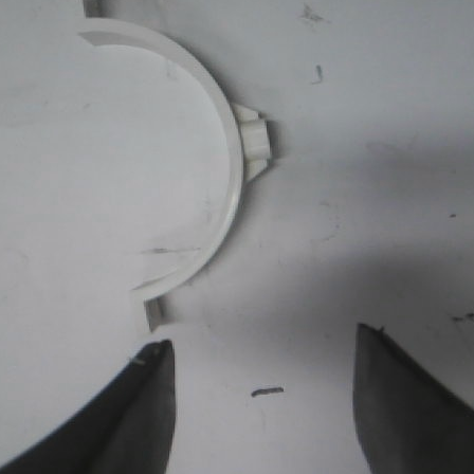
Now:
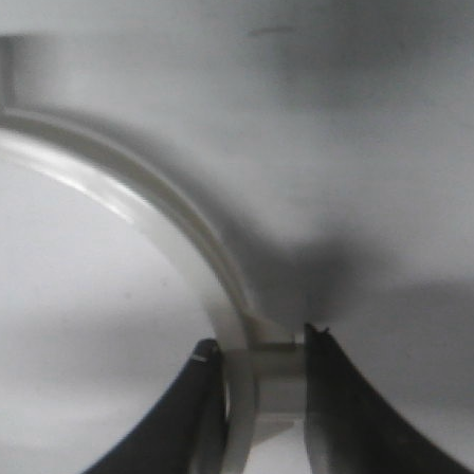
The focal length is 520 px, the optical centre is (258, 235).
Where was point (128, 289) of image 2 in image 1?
out of view
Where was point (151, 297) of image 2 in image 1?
out of view
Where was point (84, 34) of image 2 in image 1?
out of view
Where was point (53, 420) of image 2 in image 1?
out of view
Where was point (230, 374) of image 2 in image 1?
on the gripper
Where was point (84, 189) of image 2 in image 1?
out of view
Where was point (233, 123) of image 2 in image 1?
out of view
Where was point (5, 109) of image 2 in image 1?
out of view
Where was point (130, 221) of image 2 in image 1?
out of view
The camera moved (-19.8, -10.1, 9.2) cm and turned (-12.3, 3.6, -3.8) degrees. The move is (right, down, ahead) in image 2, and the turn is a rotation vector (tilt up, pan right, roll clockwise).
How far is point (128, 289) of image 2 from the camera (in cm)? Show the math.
Same point in image 1: out of view, so can't triangulate
Depth by eye ≈ 13.4 cm
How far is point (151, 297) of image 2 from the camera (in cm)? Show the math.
Same point in image 1: out of view, so can't triangulate
Depth by eye ≈ 13.4 cm
